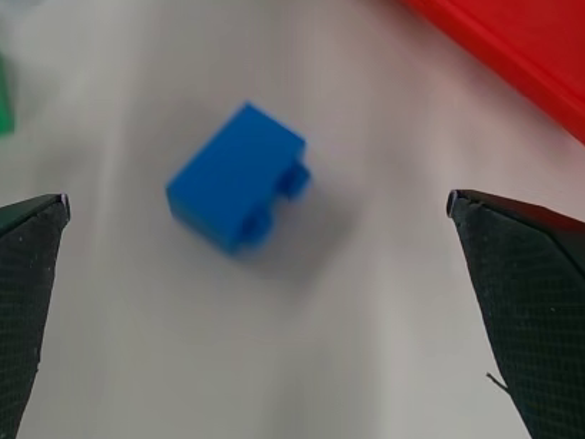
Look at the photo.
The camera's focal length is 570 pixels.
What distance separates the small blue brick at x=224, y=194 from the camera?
approx. 13.3 centimetres
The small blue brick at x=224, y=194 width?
approx. 2.2 centimetres
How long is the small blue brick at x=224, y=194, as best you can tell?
approx. 3.3 centimetres
